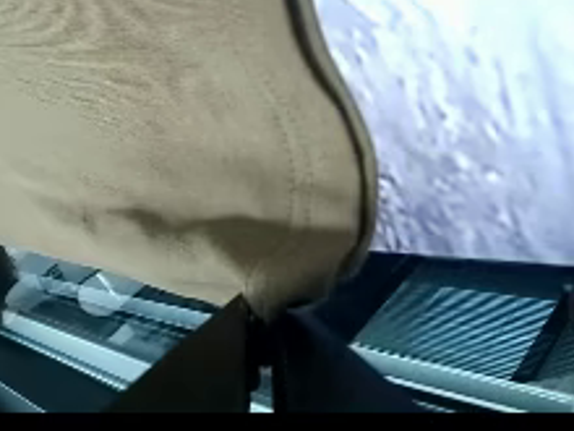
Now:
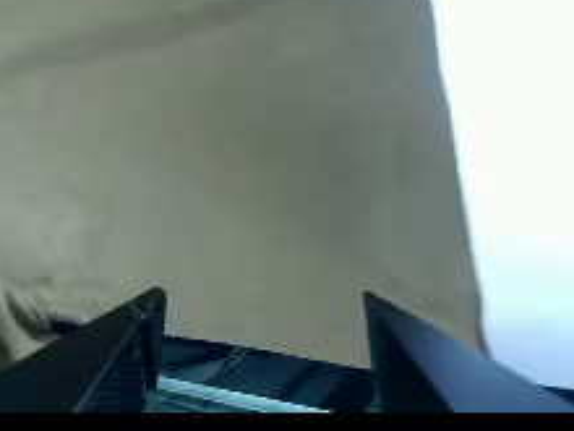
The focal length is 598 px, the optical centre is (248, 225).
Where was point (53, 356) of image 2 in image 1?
on the gripper
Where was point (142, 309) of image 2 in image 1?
on the gripper
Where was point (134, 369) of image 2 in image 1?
on the gripper
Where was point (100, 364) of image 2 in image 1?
on the gripper
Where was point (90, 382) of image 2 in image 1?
on the gripper
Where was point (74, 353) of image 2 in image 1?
on the gripper
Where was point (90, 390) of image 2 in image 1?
on the gripper
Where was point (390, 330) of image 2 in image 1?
on the gripper
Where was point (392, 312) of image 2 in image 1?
on the gripper
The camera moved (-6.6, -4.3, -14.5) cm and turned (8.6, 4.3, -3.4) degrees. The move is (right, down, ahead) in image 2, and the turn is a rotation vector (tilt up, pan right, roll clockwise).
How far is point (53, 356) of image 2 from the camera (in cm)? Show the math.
In image 1: it moves with the camera, so can't triangulate
Depth by eye ≈ 14.2 cm
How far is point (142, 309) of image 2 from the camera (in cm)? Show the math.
In image 1: it moves with the camera, so can't triangulate
Depth by eye ≈ 17.5 cm
